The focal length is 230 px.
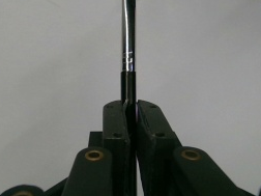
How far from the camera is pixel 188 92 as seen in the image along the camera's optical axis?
217 millimetres

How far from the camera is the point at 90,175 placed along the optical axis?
61 millimetres

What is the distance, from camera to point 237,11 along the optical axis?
0.27 metres

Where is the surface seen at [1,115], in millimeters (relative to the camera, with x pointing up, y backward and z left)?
(-16, -196, 119)

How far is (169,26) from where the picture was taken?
0.838ft

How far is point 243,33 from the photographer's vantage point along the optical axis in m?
0.26

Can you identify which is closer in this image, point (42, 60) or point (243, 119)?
point (243, 119)

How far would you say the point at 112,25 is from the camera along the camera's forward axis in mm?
254

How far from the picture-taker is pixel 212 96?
0.22 metres

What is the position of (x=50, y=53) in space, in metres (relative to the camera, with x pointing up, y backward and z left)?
(0.047, -0.232, 0.085)

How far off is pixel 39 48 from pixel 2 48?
4.2 centimetres

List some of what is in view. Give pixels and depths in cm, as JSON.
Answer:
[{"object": "thin makeup brush", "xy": [127, 45], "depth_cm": 9.2}]

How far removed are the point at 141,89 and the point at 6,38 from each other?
6.31 inches

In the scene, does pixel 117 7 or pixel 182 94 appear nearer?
pixel 182 94

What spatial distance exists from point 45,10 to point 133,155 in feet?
0.78

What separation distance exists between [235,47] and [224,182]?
21.5 cm

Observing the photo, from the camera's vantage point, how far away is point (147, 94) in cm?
21.3
